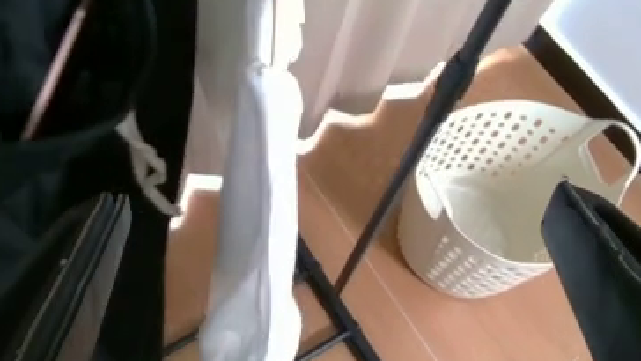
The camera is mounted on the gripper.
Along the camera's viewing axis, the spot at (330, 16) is 43 in out.
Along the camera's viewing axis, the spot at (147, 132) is 17 in out.
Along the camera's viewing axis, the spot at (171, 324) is 51 in out.
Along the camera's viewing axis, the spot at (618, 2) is 65 in out.
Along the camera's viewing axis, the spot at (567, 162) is 54 in out.
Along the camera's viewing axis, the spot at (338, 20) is 44 in out.
